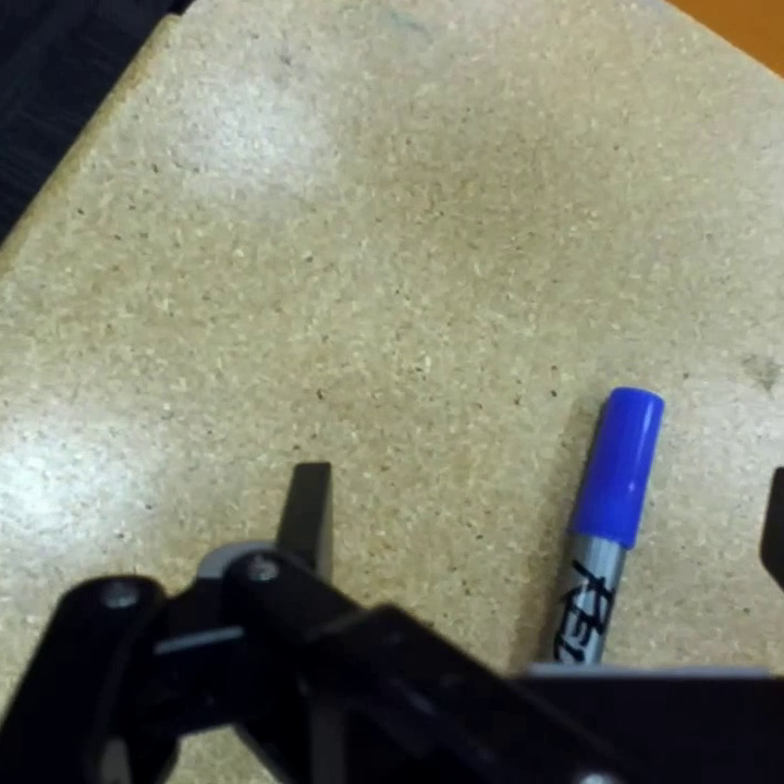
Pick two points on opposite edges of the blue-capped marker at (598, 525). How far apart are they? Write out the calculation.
Actual size ≈ 1.8 cm
Edges: (571, 519), (636, 535)
Size in pixels = √((636 − 571)² + (535 − 519)²) = 67 px
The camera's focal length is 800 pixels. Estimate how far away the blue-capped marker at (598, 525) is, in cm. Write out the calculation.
Depth = focal length × actual size ÷ size in pixels = 800 × 1.8 ÷ 67 = 21.5 cm
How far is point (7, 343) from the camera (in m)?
0.21
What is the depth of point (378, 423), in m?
0.23
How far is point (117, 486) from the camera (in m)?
0.21
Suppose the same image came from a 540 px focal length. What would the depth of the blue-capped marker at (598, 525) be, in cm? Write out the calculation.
Depth = focal length × actual size ÷ size in pixels = 540 × 1.8 ÷ 67 = 14.5 cm
